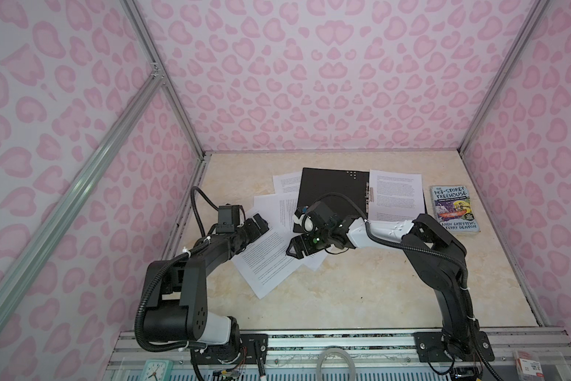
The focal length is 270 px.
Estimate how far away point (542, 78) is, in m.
0.841
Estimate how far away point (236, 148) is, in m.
1.259
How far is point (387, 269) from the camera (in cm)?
89.8
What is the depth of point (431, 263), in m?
0.515
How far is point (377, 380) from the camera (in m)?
0.706
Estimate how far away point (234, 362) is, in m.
0.720
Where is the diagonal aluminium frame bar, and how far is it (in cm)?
(116, 134), 73.2 cm
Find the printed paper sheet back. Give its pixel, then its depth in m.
(285, 182), 1.129 m
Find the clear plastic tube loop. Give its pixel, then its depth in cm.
(323, 355), 74.2 cm
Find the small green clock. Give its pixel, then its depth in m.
(153, 369), 0.702 m
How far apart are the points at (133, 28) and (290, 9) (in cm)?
47.6
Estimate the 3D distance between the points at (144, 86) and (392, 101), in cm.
87.6
